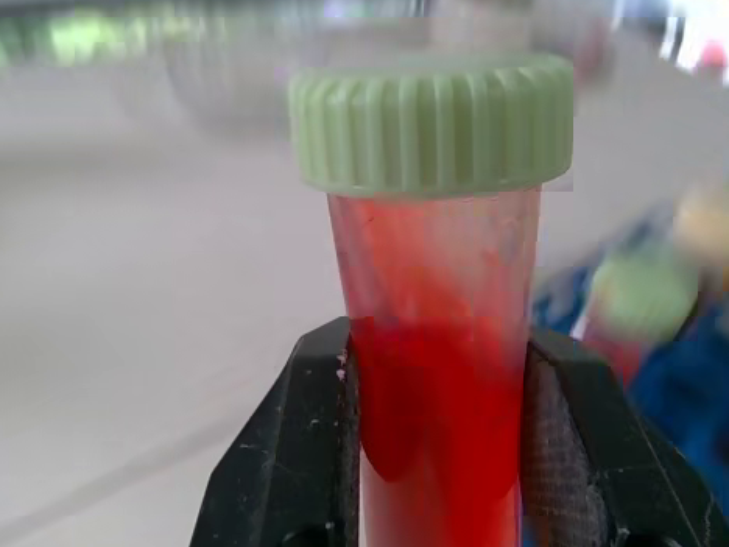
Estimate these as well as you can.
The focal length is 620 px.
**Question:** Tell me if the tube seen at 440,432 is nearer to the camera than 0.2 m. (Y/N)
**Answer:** Y

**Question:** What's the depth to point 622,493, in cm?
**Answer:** 6.1 cm

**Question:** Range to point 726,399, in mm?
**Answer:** 263 mm

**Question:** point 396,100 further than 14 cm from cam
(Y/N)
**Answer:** N

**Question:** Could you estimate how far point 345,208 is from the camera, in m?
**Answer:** 0.077 m

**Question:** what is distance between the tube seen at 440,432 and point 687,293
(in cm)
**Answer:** 15.4 cm

